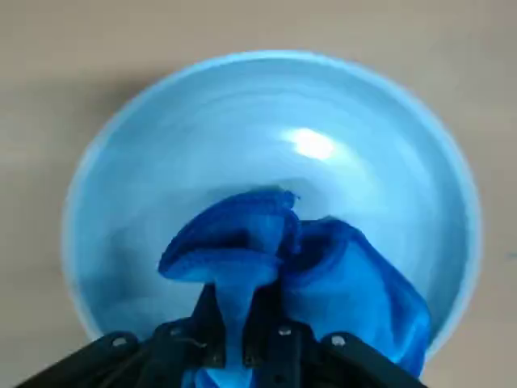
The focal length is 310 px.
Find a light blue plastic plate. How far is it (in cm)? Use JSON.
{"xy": [309, 124], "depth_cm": 14.9}
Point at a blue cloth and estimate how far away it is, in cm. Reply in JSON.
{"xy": [248, 242], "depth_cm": 14.0}
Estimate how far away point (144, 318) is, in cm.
17.6
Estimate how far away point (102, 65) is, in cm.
14.9
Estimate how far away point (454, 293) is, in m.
0.157
